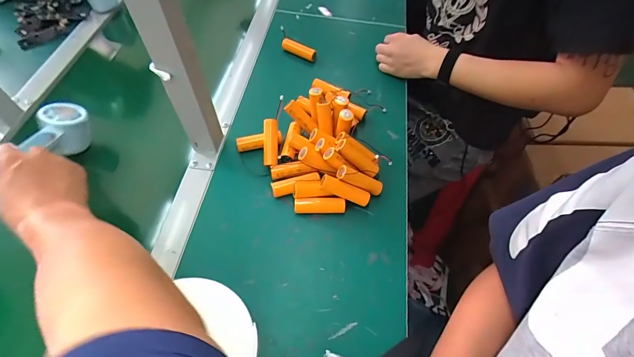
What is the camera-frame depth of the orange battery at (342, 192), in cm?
46.8
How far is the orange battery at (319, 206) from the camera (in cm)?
47.5
